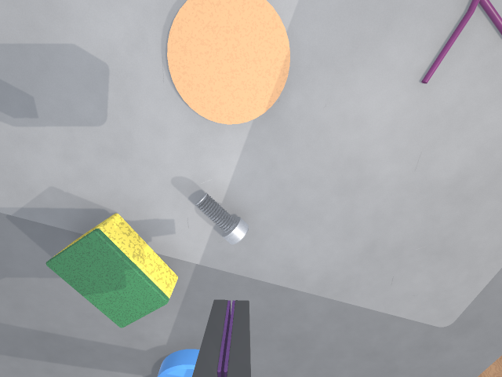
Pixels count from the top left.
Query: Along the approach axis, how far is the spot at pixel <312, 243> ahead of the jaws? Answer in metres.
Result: 0.116 metres
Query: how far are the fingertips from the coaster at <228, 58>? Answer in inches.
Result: 6.9 inches
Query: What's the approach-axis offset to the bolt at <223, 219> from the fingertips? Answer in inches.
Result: 3.7 inches
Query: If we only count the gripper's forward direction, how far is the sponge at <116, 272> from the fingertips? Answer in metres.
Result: 0.074 metres
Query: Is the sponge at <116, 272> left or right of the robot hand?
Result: left
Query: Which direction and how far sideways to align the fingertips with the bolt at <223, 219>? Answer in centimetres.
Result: left by 1.7 centimetres
